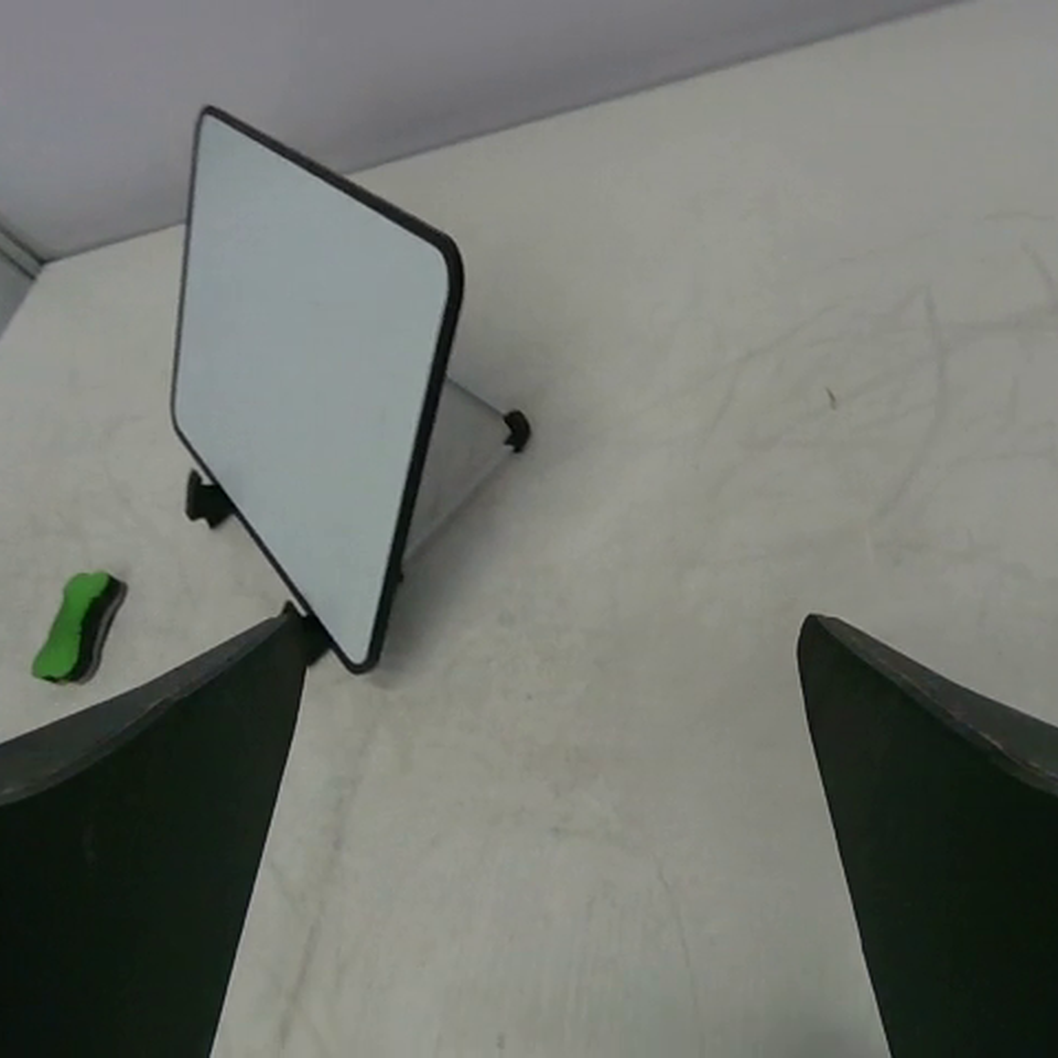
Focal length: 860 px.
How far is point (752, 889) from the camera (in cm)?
31.9
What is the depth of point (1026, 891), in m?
0.079
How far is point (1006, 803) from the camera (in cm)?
8.3
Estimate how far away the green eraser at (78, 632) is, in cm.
52.9
